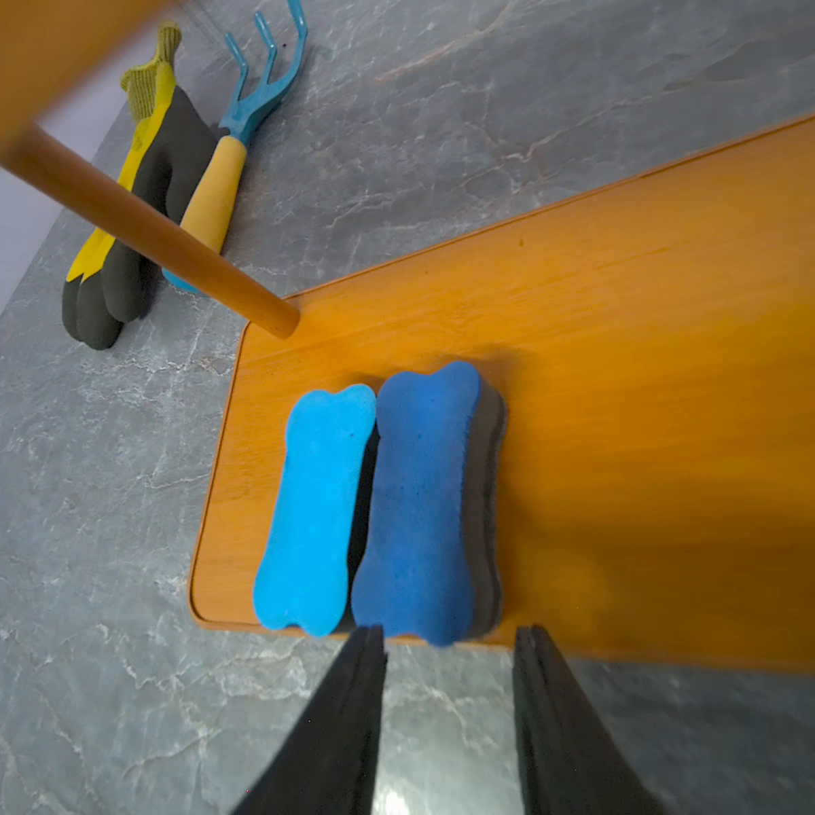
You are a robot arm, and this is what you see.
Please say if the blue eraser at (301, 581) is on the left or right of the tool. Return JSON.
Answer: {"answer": "left"}
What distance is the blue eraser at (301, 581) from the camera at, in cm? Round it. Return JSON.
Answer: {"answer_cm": 13}
